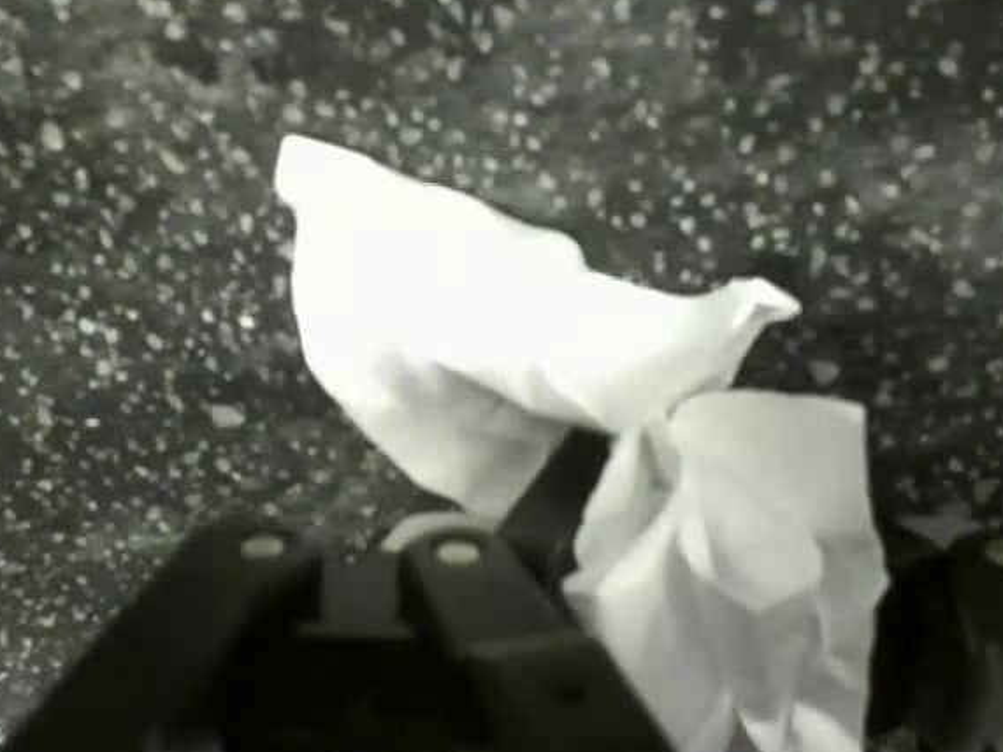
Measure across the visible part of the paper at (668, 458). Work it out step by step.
Physical size: about 7.7 cm
Edge pixels: (380, 165), (868, 661)
Size in the image = sqrt((868 - 380)^2 + (661 - 165)^2) = 696 px
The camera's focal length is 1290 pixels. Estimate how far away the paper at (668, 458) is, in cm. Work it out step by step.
Depth = focal length * physical size / size in the image = 1290 * 7.7 / 696 = 14.3 cm
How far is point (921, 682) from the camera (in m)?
0.134
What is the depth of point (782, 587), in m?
0.130
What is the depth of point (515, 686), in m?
0.096
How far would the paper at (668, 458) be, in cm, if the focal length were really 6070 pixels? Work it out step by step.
Depth = focal length * physical size / size in the image = 6070 * 7.7 / 696 = 67.2 cm
